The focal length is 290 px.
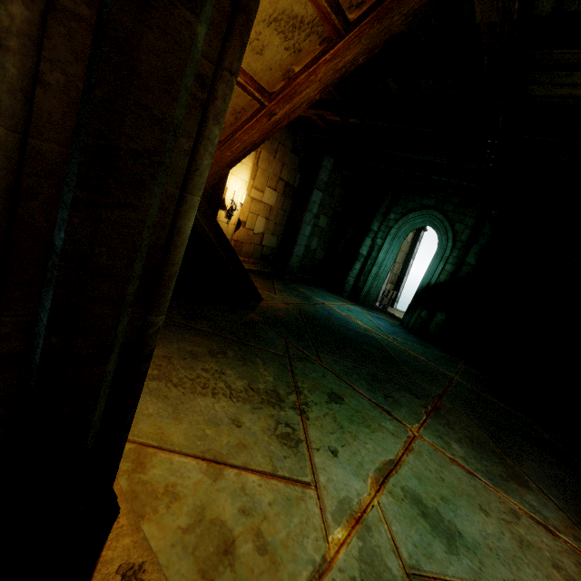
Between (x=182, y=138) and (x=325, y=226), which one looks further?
(x=325, y=226)

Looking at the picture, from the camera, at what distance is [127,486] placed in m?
2.09

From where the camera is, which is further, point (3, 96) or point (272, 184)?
point (272, 184)

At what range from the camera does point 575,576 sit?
286 cm

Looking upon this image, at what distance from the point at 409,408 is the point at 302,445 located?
2.60 metres

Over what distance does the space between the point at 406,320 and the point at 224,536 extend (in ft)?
33.9

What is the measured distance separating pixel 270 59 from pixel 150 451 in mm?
3803

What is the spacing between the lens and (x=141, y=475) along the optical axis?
2.20 meters

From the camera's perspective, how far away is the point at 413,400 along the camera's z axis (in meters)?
5.26

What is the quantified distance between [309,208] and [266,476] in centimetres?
935

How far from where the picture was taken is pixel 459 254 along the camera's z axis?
1002 cm

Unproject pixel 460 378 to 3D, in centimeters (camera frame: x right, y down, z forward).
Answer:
(451, 232, 770)

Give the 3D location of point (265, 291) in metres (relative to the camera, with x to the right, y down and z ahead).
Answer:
(-0.72, 0.04, 8.42)

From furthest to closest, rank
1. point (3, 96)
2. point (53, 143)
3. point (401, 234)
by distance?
point (401, 234) > point (53, 143) > point (3, 96)

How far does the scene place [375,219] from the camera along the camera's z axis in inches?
460

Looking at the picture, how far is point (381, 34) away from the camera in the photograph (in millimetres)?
2814

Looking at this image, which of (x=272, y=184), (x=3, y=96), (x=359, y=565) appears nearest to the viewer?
(x=3, y=96)

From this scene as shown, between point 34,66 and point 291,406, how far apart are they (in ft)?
12.2

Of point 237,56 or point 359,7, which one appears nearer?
point 237,56

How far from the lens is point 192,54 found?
0.81 metres

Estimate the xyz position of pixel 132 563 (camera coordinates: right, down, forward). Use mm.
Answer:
(-658, 1133, 1206)

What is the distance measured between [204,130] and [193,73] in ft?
0.55

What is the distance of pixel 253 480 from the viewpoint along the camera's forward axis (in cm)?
252
